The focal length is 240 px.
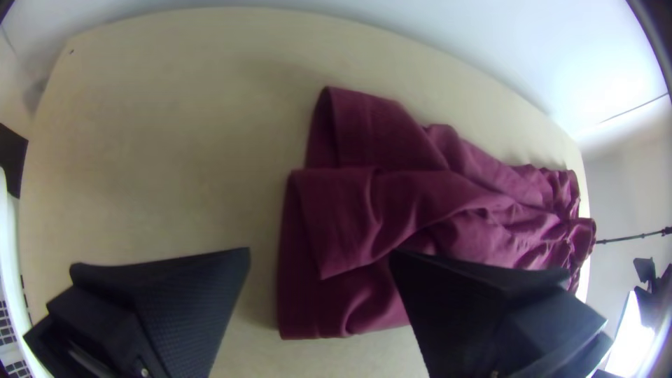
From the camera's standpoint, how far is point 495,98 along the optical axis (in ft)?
0.82

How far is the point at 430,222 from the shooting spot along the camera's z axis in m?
0.14

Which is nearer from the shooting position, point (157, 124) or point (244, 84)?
point (157, 124)

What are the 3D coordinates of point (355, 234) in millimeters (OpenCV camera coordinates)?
(20, 23, 132)

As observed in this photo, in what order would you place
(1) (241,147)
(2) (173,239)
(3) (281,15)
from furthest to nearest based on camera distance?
(3) (281,15), (1) (241,147), (2) (173,239)

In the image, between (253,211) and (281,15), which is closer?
(253,211)

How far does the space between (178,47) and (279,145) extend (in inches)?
5.00

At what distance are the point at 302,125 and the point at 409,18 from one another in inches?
10.95

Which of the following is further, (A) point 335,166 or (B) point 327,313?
(A) point 335,166

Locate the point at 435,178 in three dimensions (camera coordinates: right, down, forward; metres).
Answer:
(0.078, -0.010, 0.149)

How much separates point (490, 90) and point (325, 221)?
0.30 meters

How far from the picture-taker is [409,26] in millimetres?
286

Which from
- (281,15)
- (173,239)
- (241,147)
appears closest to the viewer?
(173,239)

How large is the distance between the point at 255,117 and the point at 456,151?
16.4 centimetres

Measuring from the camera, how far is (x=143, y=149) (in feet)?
0.43

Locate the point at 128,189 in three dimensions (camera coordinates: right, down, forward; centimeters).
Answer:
(-12.8, -0.3, 12.5)

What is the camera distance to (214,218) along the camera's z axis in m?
0.14

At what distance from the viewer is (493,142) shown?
0.23 m

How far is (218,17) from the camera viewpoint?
0.528ft

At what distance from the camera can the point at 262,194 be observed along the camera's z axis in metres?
0.15

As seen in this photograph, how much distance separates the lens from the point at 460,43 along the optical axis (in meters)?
0.31

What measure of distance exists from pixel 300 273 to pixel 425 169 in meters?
0.11

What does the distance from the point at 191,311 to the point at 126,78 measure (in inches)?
7.49
